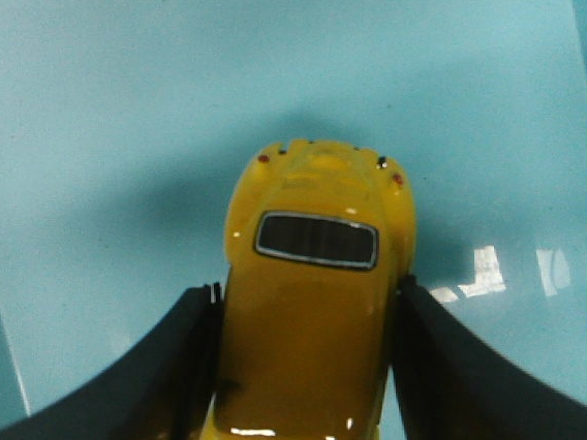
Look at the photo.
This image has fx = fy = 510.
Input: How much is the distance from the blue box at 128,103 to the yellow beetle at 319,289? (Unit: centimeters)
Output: 11.5
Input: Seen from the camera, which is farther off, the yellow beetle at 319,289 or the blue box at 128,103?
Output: blue box
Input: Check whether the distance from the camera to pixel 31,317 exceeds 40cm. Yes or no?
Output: No
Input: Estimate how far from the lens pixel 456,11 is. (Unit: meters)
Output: 0.169
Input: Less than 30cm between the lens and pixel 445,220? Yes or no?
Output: Yes
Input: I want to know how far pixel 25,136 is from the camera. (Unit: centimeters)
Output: 18.6
